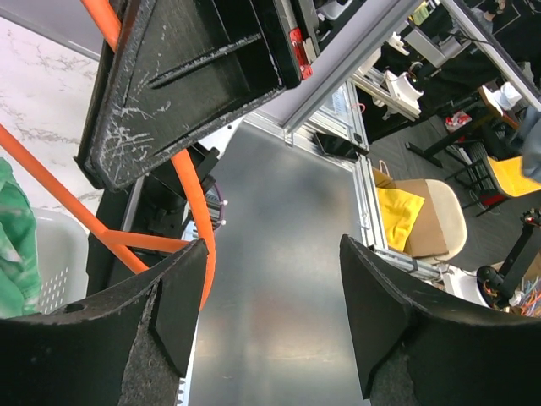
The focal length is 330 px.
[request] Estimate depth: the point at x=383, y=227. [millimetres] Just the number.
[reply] 838
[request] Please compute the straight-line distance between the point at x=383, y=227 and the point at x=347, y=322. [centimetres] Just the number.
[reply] 30.3
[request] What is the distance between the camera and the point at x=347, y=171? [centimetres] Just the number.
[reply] 87.3
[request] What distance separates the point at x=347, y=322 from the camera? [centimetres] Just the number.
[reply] 62.6
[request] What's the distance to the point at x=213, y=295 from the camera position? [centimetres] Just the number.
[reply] 49.9
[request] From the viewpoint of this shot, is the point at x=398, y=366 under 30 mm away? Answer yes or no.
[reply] No.
